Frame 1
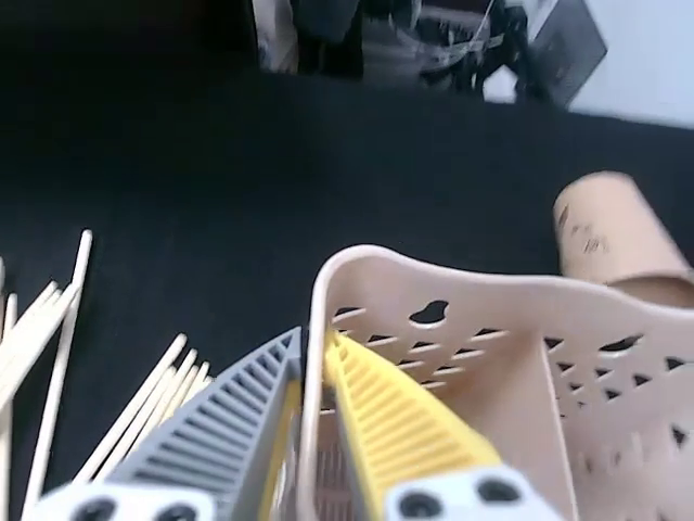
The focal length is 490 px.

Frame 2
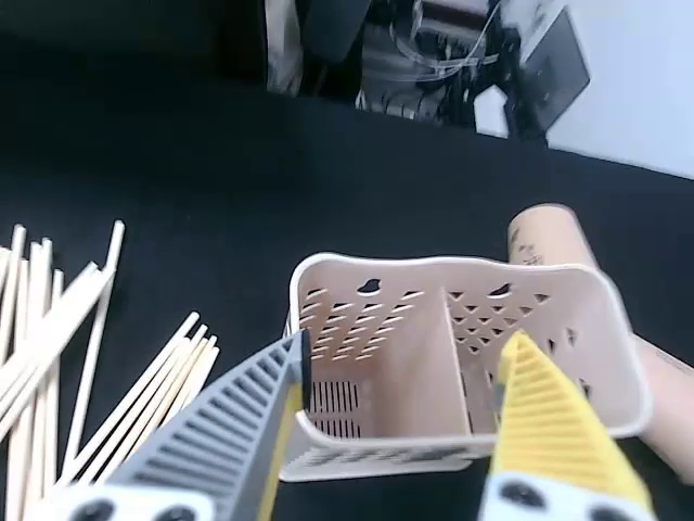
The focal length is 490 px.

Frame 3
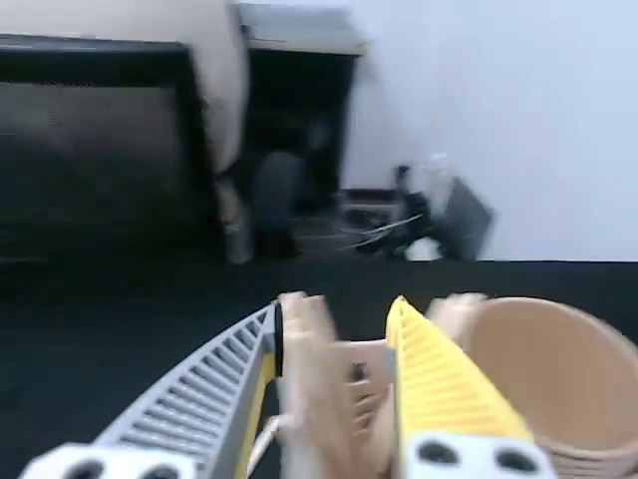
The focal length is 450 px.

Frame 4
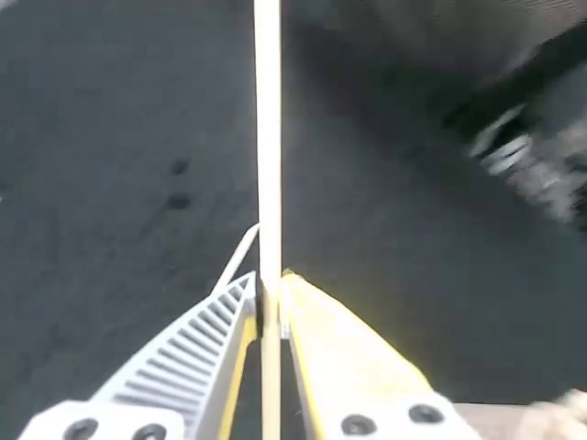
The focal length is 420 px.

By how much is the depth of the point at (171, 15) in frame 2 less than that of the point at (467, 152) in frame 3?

0.814 m

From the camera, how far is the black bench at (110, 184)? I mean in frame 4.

0.357 m

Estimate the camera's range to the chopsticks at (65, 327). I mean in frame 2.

0.300 m

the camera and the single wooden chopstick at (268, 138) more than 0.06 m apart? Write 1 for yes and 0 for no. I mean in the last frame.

1

